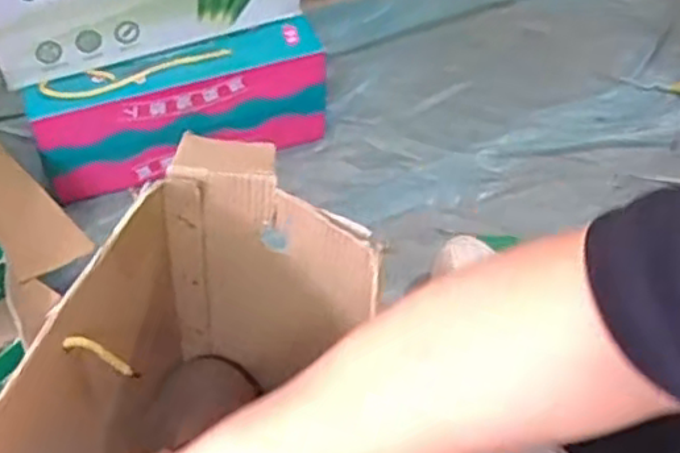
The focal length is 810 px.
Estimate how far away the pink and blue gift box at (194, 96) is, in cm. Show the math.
Opposite edges: (37, 150), (325, 73)
Actual size ~ 34.6 cm
Apparent size = sqrt((325 - 37)**2 + (150 - 73)**2) = 298 px
Distance from the camera = focal length * actual size / apparent size = 810 * 34.6 / 298 = 94.0 cm
